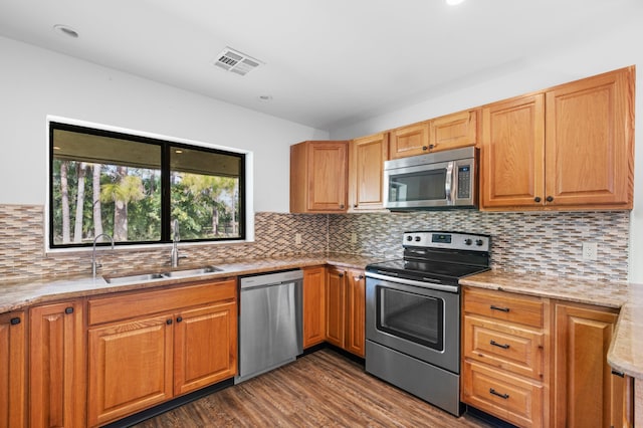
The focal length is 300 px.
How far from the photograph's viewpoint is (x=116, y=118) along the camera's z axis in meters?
2.39

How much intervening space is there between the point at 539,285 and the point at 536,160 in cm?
84

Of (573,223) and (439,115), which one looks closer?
(573,223)

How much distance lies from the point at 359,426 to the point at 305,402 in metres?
0.46

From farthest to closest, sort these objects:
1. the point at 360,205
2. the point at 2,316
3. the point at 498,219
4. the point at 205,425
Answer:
the point at 360,205, the point at 498,219, the point at 205,425, the point at 2,316

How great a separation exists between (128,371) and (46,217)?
1217 millimetres

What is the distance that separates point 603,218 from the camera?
6.66 ft

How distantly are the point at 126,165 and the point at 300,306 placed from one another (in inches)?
80.2

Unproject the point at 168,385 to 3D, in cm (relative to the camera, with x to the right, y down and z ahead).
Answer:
(-110, 123, 215)

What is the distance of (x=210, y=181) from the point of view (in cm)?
315

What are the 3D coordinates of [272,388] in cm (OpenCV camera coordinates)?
(-40, 145, 248)

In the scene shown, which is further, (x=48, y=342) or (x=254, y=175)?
(x=254, y=175)

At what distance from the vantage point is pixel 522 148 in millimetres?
2111

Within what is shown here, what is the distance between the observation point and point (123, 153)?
8.52 feet

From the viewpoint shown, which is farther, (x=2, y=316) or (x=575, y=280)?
(x=575, y=280)

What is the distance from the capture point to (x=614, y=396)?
1537mm

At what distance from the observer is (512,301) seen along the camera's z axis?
6.30 feet

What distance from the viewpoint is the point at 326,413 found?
216cm

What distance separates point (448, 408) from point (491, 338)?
0.63 m

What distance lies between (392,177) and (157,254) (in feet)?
7.24

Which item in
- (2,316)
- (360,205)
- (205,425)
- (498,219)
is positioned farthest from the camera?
(360,205)

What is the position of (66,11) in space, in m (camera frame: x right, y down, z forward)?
(-1.46, -1.16, 1.72)

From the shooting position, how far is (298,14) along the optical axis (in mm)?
1747
